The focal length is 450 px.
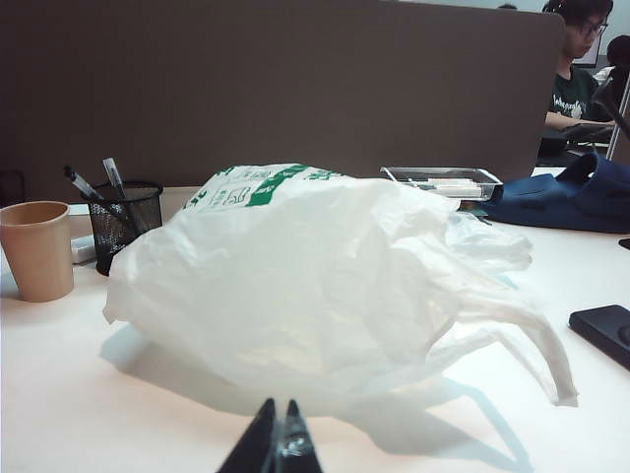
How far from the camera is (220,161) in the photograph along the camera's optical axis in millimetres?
740

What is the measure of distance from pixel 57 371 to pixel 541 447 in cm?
39.1

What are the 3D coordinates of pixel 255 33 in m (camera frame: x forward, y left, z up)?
(0.678, 0.103, 0.309)

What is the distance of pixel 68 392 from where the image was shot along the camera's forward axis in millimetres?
359

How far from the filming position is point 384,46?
738 mm

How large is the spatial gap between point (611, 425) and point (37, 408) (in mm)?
445

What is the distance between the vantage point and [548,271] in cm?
60.3

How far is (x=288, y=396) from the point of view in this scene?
1.194 ft

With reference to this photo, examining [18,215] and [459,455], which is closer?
[459,455]

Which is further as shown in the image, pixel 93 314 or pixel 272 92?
pixel 272 92

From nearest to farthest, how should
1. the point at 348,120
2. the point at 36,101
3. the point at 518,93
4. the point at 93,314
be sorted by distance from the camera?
the point at 93,314
the point at 36,101
the point at 348,120
the point at 518,93

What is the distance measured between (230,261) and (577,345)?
35.4 cm

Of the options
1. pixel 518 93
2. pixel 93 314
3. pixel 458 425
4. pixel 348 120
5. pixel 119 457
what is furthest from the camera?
pixel 518 93

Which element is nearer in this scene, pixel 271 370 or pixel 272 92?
pixel 271 370

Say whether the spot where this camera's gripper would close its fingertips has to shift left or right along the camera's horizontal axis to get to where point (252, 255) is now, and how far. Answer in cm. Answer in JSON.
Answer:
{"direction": "left", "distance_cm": 4.3}

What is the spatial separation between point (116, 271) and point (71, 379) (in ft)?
0.352

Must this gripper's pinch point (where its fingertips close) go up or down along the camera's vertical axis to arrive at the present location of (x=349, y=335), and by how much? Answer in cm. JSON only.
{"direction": "down", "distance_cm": 3.3}

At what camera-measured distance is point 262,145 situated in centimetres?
74.8

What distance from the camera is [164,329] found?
0.345 meters

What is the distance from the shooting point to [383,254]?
30.2cm

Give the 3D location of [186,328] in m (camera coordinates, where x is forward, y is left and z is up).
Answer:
(0.338, 0.103, -0.069)

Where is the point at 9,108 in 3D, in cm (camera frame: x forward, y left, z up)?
(63.1, 44.3, 18.2)

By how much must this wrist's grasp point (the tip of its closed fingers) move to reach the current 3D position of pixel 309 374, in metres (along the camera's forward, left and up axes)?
(0.233, 0.001, -0.063)

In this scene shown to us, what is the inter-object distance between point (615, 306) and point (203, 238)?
444mm

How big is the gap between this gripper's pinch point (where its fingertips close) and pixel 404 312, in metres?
0.207

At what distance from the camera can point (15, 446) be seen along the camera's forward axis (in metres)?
0.309

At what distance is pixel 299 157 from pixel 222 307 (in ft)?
1.589
